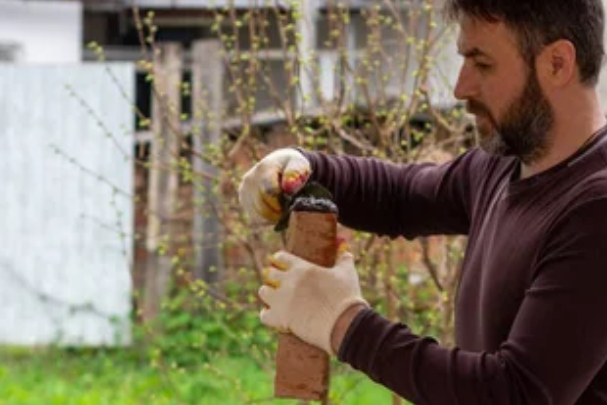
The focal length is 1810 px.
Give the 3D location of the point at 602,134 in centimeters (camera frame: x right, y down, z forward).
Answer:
(41, -9, 251)

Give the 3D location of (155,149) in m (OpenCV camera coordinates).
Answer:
(-0.57, -0.20, 6.93)

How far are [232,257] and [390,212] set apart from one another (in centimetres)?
401

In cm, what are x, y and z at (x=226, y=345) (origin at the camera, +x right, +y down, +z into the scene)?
(-28, 52, 659)

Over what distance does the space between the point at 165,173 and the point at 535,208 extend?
5.47 metres

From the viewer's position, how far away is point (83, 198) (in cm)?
803

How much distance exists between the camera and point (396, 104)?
5.02m

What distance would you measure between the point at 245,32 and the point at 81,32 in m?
2.82

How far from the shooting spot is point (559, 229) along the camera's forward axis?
2352 mm

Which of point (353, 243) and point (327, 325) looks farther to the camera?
point (353, 243)

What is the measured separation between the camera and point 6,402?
6.51 m

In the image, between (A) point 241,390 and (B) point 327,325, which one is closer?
(B) point 327,325

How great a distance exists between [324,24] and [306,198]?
9621mm

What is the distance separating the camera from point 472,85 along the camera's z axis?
2.53 metres

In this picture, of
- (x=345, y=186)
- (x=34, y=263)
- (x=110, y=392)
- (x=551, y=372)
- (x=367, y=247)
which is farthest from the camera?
(x=34, y=263)

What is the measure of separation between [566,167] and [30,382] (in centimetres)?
498

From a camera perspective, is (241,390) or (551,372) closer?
(551,372)

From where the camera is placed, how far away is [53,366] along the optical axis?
25.3 feet

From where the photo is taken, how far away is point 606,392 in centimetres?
243

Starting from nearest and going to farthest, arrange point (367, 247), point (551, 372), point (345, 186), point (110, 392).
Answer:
1. point (551, 372)
2. point (345, 186)
3. point (367, 247)
4. point (110, 392)

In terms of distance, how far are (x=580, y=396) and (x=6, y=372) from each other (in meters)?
5.19

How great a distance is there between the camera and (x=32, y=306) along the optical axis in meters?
8.01

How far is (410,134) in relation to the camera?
5.31 metres
